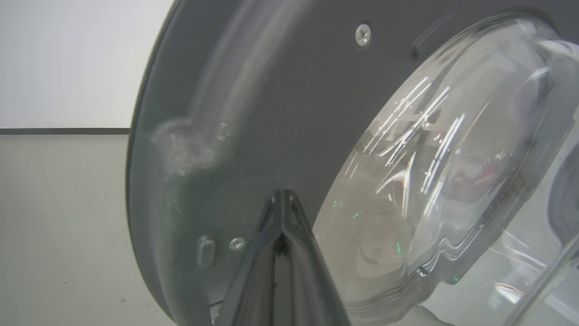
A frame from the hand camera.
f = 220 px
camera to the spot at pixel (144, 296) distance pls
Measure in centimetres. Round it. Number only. 52
